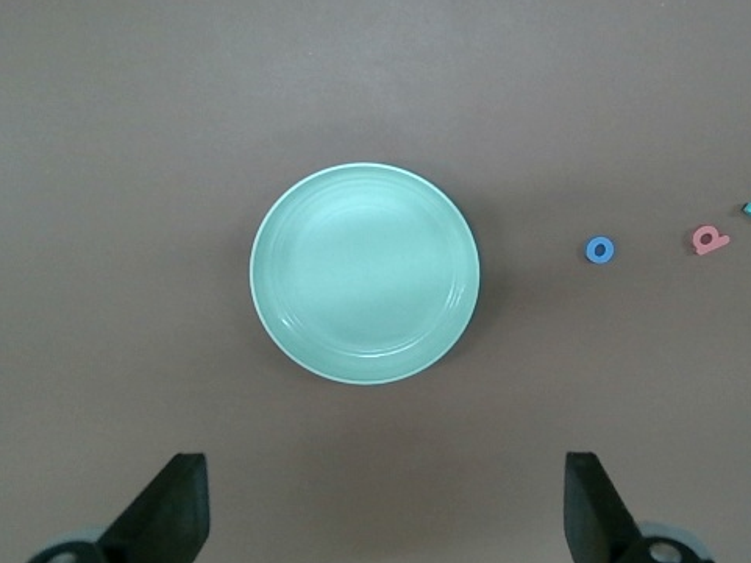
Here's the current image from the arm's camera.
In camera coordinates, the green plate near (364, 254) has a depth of 540 mm.
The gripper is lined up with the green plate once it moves 45 mm left and 14 mm up.
